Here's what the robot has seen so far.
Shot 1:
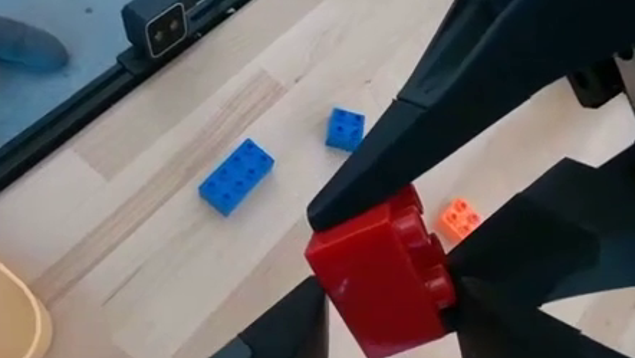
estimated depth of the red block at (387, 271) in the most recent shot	9.8 cm
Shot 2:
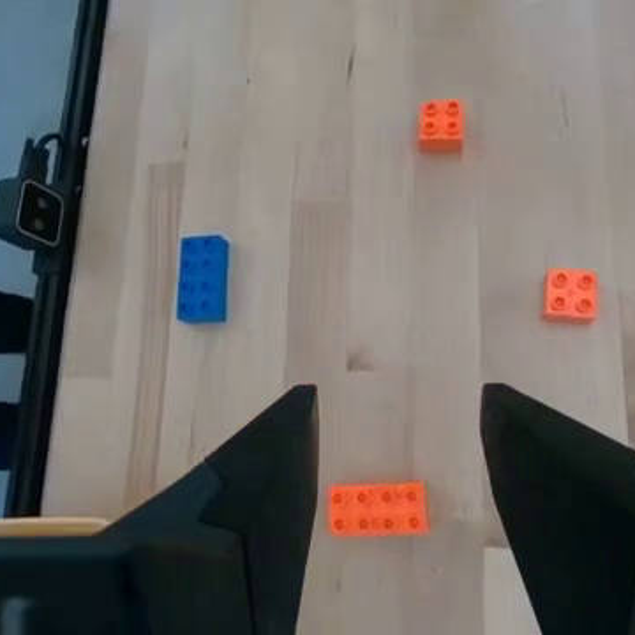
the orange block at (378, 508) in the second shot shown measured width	3.2 cm
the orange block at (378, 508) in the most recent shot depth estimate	37.1 cm
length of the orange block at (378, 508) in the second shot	6.5 cm
